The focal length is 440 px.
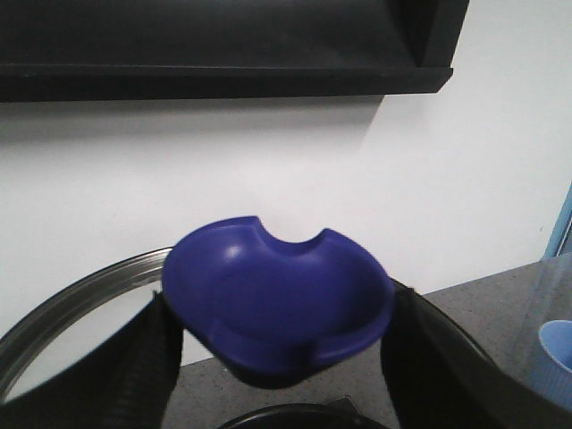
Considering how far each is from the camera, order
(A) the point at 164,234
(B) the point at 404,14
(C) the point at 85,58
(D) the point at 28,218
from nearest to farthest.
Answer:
(C) the point at 85,58 < (D) the point at 28,218 < (B) the point at 404,14 < (A) the point at 164,234

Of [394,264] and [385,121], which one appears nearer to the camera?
[385,121]

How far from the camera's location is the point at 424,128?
1.584 feet

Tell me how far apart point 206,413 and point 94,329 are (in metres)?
0.133

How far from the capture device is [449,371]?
0.259 ft

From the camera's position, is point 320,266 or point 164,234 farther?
point 164,234

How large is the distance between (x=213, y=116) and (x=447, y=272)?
0.423m

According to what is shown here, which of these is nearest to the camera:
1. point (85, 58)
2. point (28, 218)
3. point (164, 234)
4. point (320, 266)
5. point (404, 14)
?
point (320, 266)

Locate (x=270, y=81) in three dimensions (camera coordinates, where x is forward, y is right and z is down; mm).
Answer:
(309, -11, -81)

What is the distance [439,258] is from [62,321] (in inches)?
20.90

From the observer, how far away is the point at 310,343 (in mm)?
98

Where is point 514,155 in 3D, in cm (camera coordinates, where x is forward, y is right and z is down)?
(56.7, 29.1, -5.3)

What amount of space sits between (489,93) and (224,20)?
0.336 m

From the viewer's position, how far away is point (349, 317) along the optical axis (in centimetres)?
11.2

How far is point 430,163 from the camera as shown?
0.510 meters

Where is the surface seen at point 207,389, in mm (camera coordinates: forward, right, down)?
(452, -80, 196)

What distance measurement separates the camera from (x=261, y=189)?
0.422 meters

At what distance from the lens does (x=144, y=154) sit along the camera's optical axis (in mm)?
355

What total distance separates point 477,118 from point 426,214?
12.6 centimetres

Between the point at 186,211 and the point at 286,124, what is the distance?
4.73 inches

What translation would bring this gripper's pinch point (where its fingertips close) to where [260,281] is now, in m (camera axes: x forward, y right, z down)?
(0.006, -0.007, -0.010)

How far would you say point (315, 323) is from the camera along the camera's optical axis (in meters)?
0.113

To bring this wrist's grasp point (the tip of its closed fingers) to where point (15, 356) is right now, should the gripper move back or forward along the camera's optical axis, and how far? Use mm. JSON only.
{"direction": "forward", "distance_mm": 24}

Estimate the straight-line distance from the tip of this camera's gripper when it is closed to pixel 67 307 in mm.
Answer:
86

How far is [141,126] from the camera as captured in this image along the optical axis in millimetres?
345

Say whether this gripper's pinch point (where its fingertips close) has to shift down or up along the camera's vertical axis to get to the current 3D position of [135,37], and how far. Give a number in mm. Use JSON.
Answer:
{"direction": "up", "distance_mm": 130}

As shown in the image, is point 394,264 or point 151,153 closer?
point 151,153
